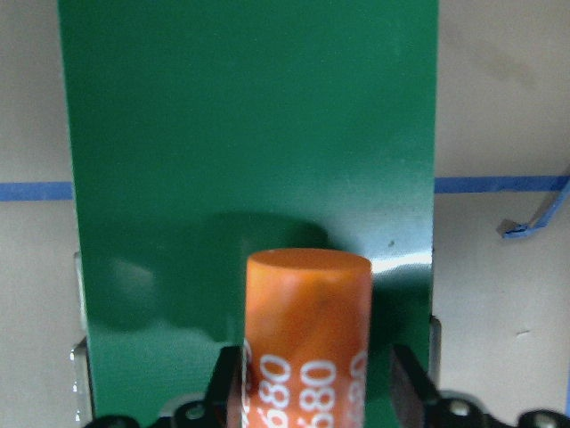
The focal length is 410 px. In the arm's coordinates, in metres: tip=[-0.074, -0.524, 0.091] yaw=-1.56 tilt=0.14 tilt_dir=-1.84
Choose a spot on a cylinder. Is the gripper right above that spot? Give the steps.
Cylinder: pixel (307, 294)
Spot straight below the gripper: (319, 363)
Gap right in the picture ≈ -0.009 m
Gap up in the picture ≈ 0.037 m
Picture right, in the arm's axes = (cos(yaw), sin(yaw)) = (cos(-1.56), sin(-1.56)) = (0.011, -1.000)
Picture up, in the arm's axes = (-sin(yaw), cos(yaw)) = (1.000, 0.011)
Move = gap right * picture right + gap up * picture up = -0.009 * (0.011, -1.000) + 0.037 * (1.000, 0.011) = (0.037, 0.009) m
Goal = tip + move = (-0.074, -0.524) + (0.037, 0.009) = (-0.037, -0.515) m
Distance to move = sqrt(0.037^2 + 0.009^2) = 0.038 m
Lined up (within 0.02 m)? 0.038 >= 0.02, so no
